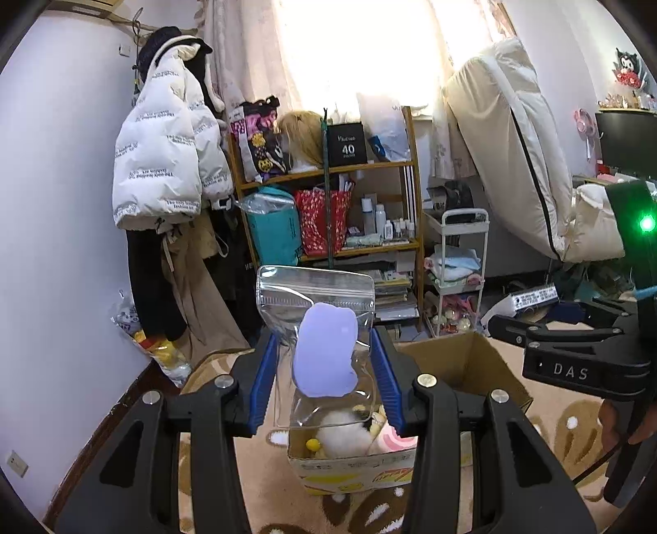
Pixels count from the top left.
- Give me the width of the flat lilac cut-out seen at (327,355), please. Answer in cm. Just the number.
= 2.7
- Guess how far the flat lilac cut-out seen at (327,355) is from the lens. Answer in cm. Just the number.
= 11.2
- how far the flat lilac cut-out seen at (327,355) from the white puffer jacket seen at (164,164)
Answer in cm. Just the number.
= 71.8
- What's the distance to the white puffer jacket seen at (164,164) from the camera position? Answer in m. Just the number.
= 0.564
